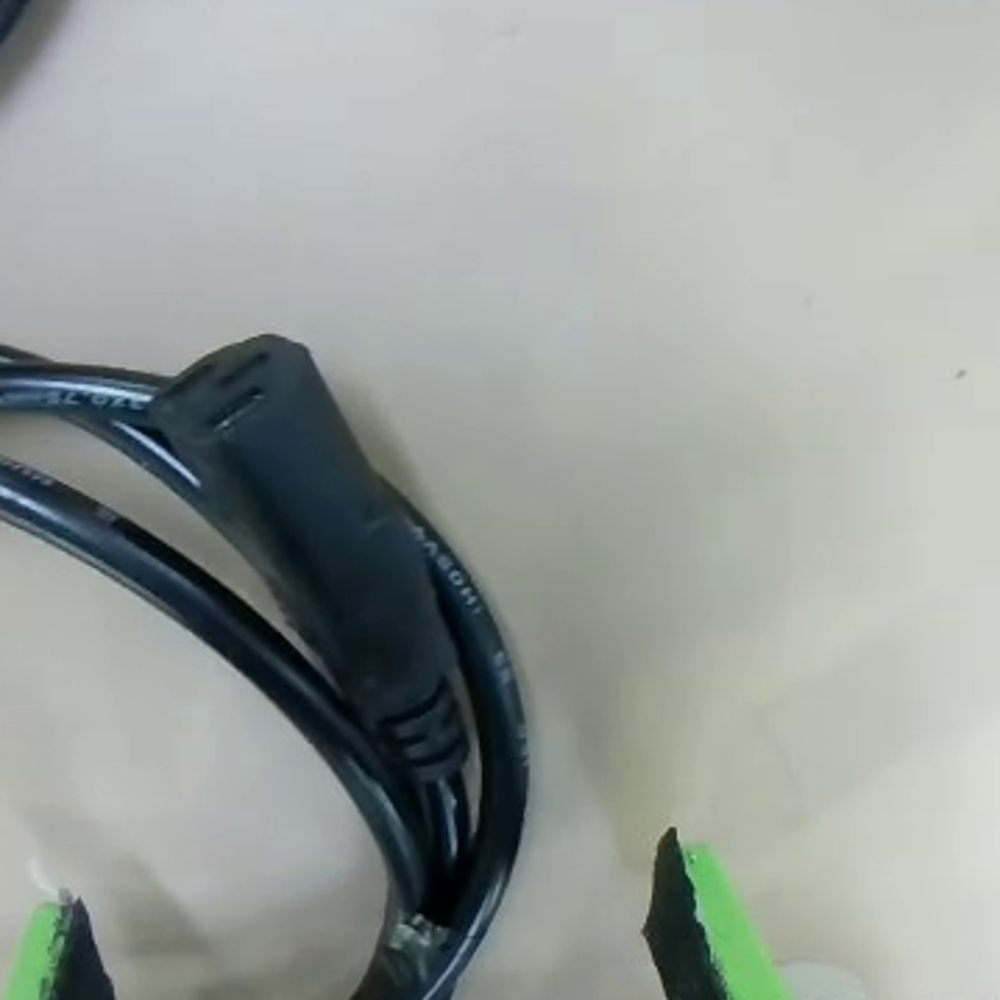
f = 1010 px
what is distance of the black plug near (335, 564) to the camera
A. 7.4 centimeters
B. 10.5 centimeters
B
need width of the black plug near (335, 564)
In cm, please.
1.7 centimeters
